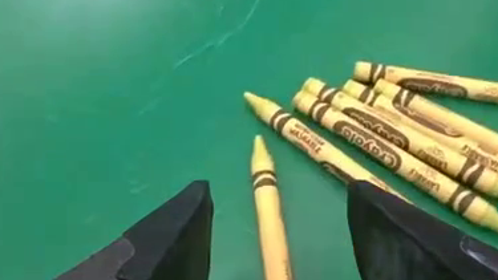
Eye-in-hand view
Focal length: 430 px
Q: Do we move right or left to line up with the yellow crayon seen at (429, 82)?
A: Right
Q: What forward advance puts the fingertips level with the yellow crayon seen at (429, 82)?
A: 3.5 inches
